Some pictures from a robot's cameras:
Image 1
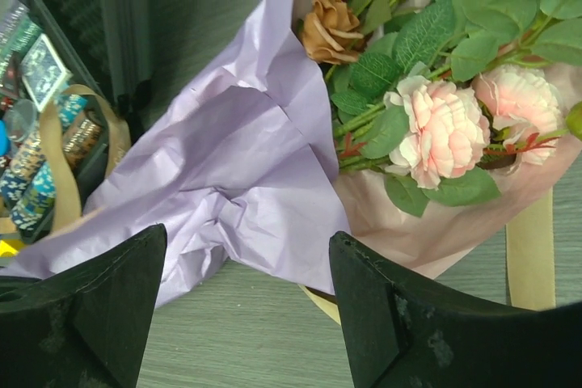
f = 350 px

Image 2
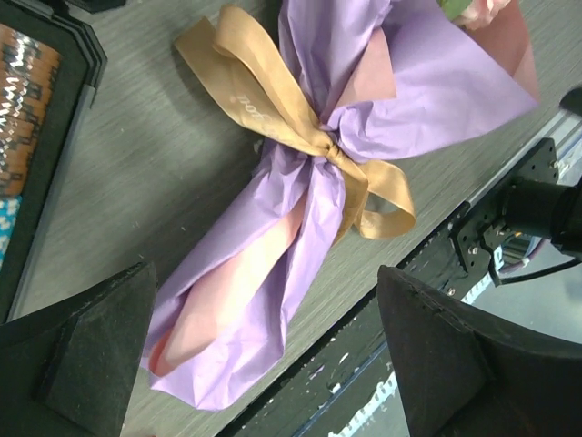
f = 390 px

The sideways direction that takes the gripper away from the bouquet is left.
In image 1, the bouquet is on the right.
